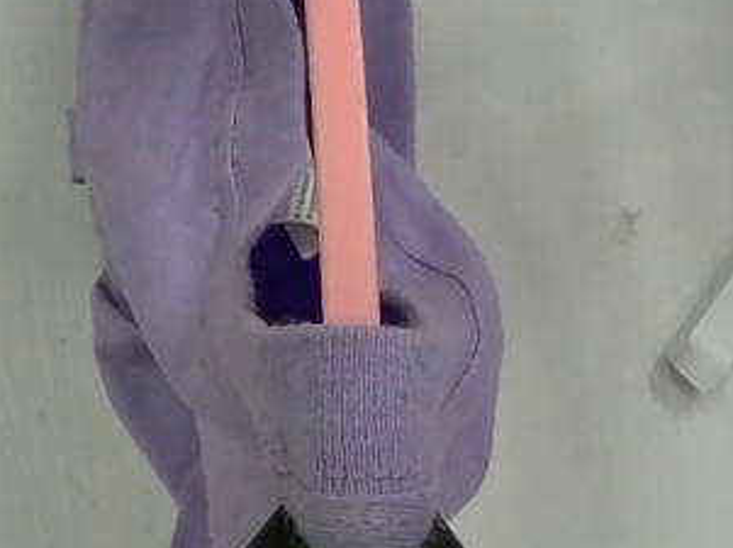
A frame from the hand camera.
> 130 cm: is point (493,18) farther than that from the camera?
no
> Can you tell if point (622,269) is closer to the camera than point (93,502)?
no
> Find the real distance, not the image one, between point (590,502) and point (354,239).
40.1 cm
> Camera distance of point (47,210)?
46.7 cm
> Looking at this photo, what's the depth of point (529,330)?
51.6 cm
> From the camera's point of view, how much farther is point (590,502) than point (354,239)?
36.3 cm
